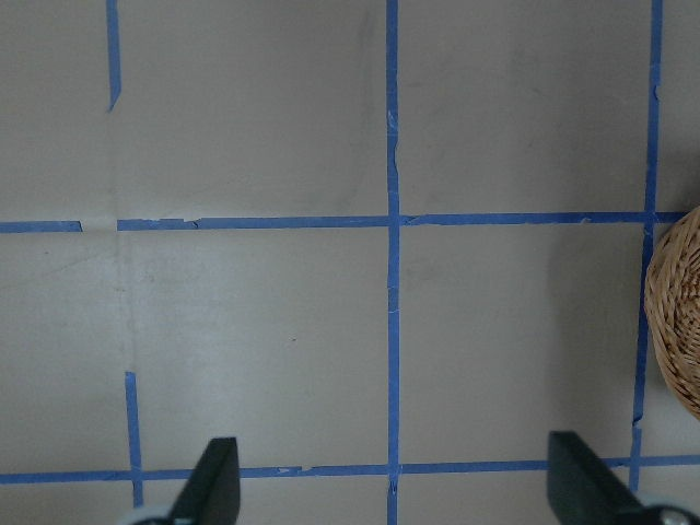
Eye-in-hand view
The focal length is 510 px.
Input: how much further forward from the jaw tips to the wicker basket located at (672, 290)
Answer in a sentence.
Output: Projected onto the approach axis, the distance from the fingertips to the wicker basket located at (672, 290) comes to 9.7 in.
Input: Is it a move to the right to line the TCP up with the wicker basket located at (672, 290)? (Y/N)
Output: Y
